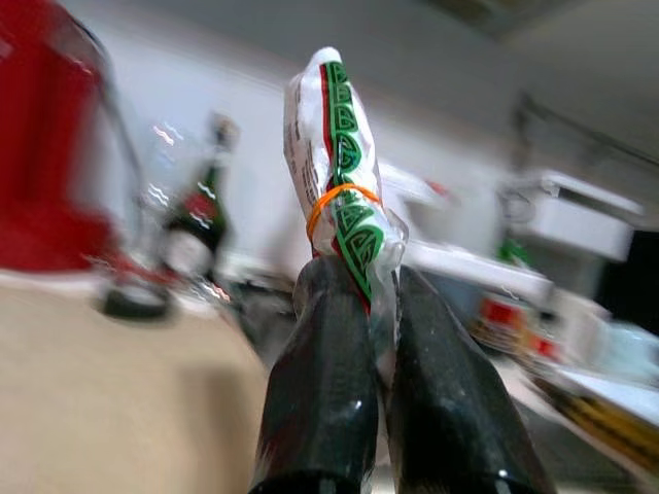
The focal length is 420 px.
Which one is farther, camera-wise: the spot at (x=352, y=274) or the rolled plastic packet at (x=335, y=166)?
rolled plastic packet at (x=335, y=166)
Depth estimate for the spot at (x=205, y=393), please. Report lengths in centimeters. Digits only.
24
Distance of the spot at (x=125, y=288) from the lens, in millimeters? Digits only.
380
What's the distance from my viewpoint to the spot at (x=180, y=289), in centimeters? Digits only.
49
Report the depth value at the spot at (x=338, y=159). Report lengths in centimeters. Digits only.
11
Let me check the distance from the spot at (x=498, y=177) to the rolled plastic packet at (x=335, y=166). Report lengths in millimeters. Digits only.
832
